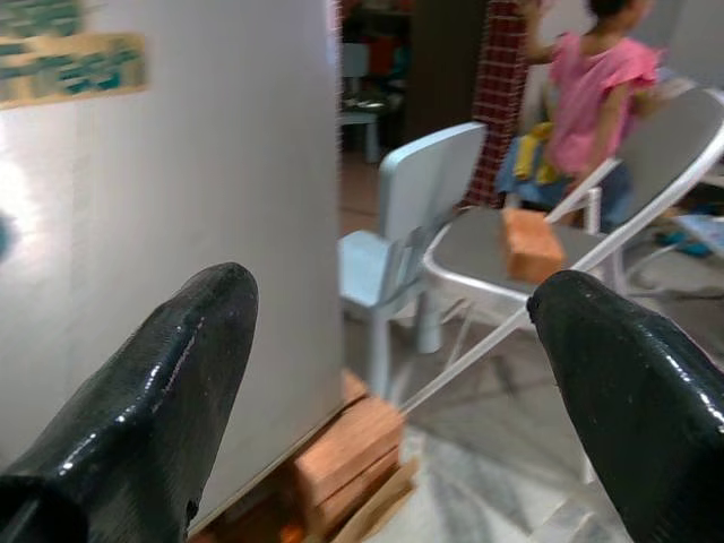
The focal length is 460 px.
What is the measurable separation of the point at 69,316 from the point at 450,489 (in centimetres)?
78.9

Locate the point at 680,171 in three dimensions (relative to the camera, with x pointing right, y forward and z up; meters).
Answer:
(0.468, 0.667, 0.141)

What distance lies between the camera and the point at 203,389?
73 mm

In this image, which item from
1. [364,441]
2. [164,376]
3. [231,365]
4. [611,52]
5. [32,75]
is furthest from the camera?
[611,52]

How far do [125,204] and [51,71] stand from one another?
0.384ft

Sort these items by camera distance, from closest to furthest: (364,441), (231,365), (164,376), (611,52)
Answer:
(164,376) → (231,365) → (364,441) → (611,52)

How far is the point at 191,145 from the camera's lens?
0.45 metres

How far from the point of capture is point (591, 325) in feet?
0.27

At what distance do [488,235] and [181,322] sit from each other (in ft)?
3.22

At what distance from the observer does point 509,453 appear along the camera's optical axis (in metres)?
0.99

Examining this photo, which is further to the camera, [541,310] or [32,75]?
[32,75]

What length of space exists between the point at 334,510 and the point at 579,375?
804 mm

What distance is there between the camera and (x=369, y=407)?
2.807ft

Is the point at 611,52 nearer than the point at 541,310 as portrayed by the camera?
No

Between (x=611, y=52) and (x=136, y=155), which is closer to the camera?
(x=136, y=155)

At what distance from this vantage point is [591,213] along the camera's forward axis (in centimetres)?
106.0

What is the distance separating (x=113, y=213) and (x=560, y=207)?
96.5 centimetres

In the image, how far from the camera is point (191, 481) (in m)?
0.07

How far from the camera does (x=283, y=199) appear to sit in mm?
562

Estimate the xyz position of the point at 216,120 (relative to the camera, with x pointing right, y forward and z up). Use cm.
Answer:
(-14.5, 46.1, 14.8)

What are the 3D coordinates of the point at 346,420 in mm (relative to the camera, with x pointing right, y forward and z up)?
(-26, 834, -278)

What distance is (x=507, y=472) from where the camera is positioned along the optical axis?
956 mm

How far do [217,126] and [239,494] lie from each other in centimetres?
53.2
